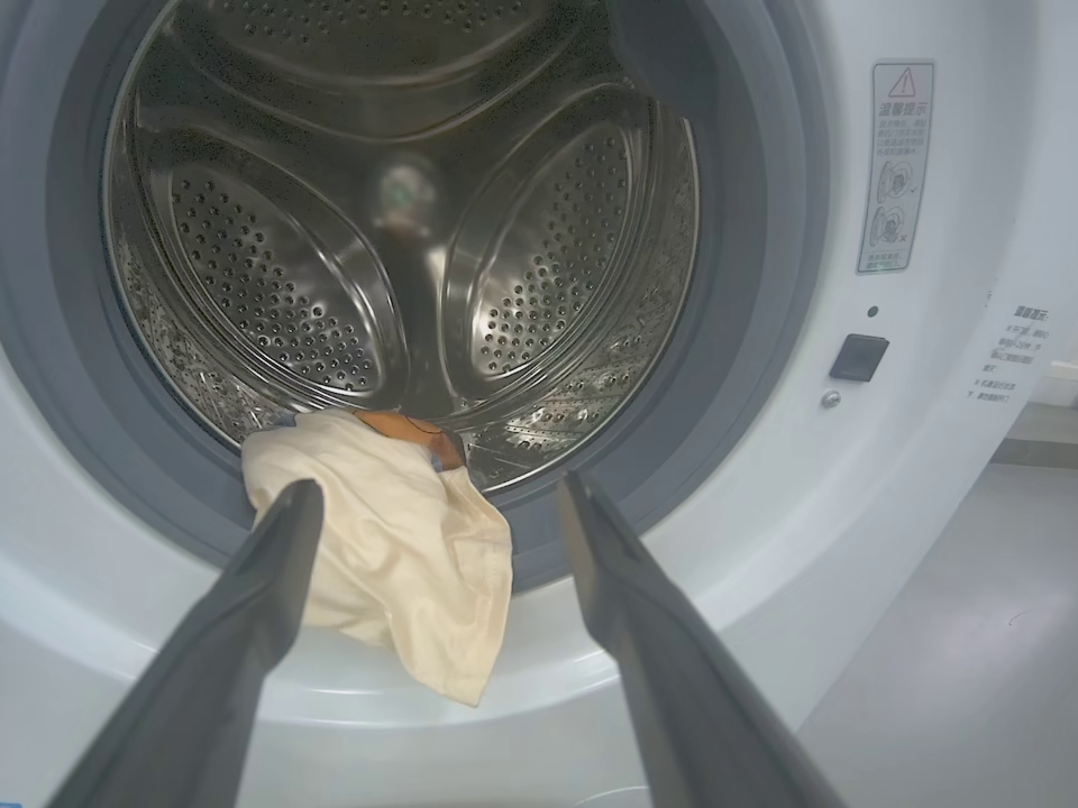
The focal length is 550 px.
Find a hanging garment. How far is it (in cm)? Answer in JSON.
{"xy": [400, 561], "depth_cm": 27.7}
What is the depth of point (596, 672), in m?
0.33
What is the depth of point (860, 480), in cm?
27.9
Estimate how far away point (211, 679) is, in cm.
6.7
